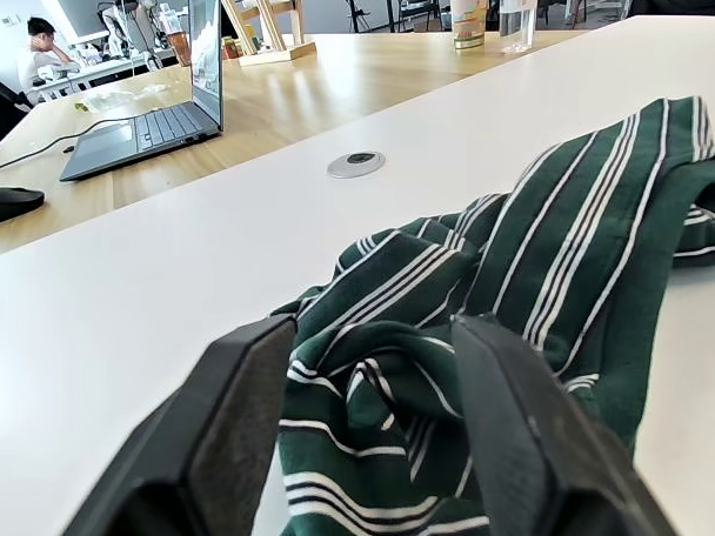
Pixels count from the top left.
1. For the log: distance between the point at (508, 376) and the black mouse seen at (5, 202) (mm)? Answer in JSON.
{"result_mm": 633}
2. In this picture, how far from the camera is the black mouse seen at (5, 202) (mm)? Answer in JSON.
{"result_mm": 464}
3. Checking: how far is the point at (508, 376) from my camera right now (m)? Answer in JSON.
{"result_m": 0.065}
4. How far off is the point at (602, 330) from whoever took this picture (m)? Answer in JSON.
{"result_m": 0.134}
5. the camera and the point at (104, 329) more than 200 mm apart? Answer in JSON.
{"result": true}
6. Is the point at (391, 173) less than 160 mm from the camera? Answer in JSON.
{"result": false}
